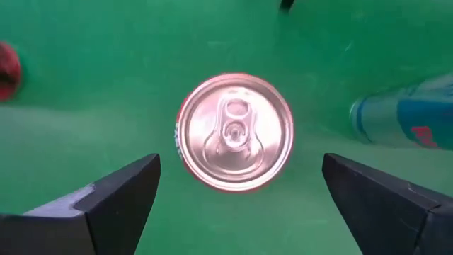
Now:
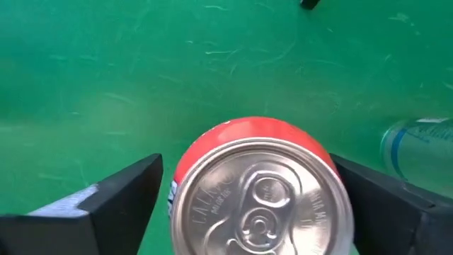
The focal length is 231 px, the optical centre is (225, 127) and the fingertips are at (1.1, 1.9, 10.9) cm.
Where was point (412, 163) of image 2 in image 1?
[372, 123]
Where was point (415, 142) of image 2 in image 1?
[373, 105]
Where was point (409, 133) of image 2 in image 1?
[368, 100]
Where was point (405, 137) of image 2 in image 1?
[366, 104]
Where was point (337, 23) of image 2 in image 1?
[309, 21]
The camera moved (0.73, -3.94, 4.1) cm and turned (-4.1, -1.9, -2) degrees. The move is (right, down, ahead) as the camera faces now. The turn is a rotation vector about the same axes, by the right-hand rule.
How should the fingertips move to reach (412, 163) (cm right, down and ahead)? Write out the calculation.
Match in image 1: (372, 123)
Lens distortion: small
Corrected for the turn = (372, 123) rotated by (4.1, 1.9, 2) degrees = (384, 112)
Parallax in y = 112 − 163 = -51 px
Pixels from centre = 112 − 127 = -15 px
Depth = (focal length × move down − pixels from centre × move ahead) ÷ parallax = (231 × (-3.94) − (-15) × 4.1) ÷ (-51) = (-910.14 − (-61.5)) ÷ (-51) = -848.64 ÷ (-51) = 16.6 cm
Right of the camera ≈ 13.6 cm
Down from the camera ≈ 2.6 cm
Offset = (right, down, depth) − fingertips = (13.6, 2.6, 16.6) − (1.1, 1.9, 10.9) = (12.5, 0.7, 5.7) cm
Between the fingers? no
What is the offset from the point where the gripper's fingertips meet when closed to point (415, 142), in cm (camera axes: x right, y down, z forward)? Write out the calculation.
Match in image 1: (373, 105)
Lens distortion: small
Corrected for the turn = (373, 105) rotated by (4.1, 1.9, 2) degrees = (386, 93)
Parallax in y = 93 − 142 = -49 px
Pixels from centre = 93 − 127 = -34 px
Depth = (focal length × move down − pixels from centre × move ahead) ÷ parallax = (231 × (-3.94) − (-34) × 4.1) ÷ (-49) = (-910.14 − (-139.4)) ÷ (-49) = -770.74 ÷ (-49) = 15.7 cm
Right of the camera ≈ 13.1 cm
Down from the camera ≈ 1.0 cm
Offset = (right, down, depth) − fingertips = (13.1, 1.0, 15.7) − (1.1, 1.9, 10.9) = (12.0, -0.9, 4.8) cm
Between the fingers? no
